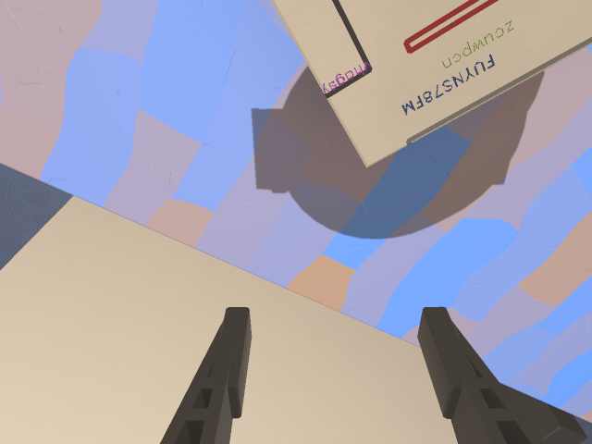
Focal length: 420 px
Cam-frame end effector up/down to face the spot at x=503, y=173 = up
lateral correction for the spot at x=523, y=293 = right
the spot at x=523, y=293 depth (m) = 0.225
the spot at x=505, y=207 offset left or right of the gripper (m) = right 0.087
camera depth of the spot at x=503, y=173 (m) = 0.189
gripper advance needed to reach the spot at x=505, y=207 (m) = 0.083
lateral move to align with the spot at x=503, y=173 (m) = right 0.082
